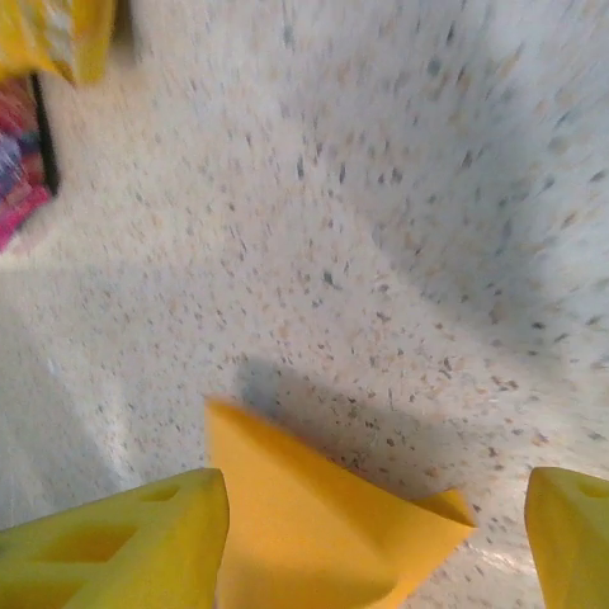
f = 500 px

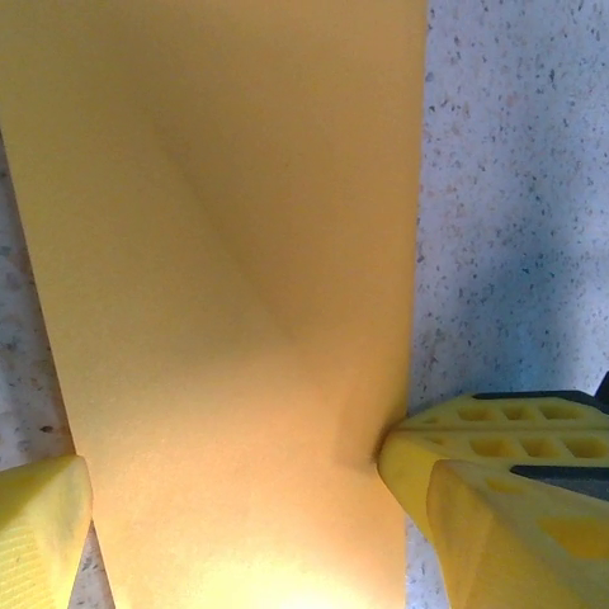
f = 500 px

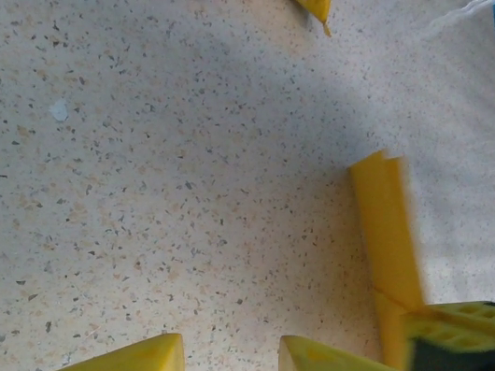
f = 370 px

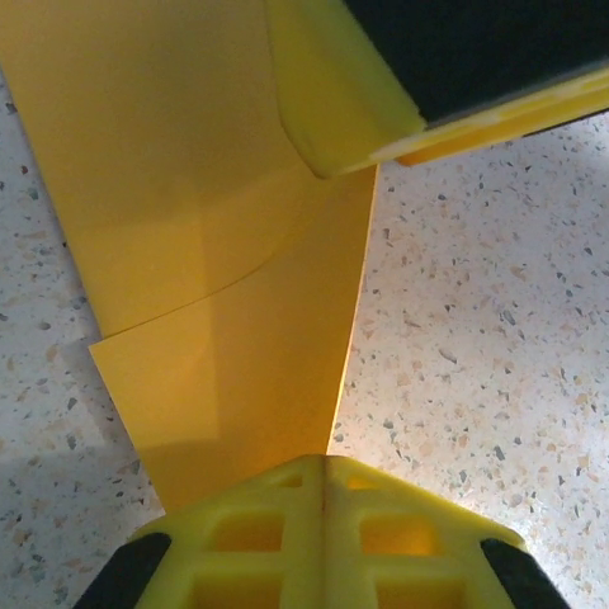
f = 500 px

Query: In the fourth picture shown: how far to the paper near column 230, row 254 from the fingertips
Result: The fingertips are 6.2 centimetres from the paper near column 230, row 254.
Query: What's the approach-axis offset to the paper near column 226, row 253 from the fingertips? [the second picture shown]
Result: Roughly 3.4 centimetres.
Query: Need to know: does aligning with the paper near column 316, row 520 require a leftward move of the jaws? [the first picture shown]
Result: yes
